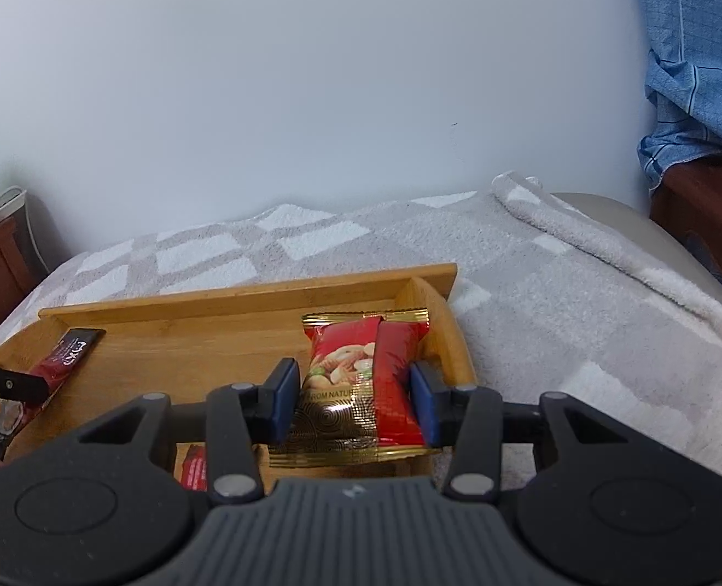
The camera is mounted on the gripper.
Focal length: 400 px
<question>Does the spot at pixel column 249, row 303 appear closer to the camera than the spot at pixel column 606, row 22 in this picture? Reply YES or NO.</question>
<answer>YES</answer>
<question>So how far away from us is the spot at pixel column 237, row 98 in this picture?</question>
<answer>44.4 centimetres</answer>
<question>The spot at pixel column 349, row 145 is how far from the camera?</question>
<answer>47.4 centimetres</answer>
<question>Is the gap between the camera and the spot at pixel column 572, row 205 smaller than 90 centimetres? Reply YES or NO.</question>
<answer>YES</answer>
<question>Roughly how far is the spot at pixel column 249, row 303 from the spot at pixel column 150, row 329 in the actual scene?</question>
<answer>8.7 centimetres</answer>
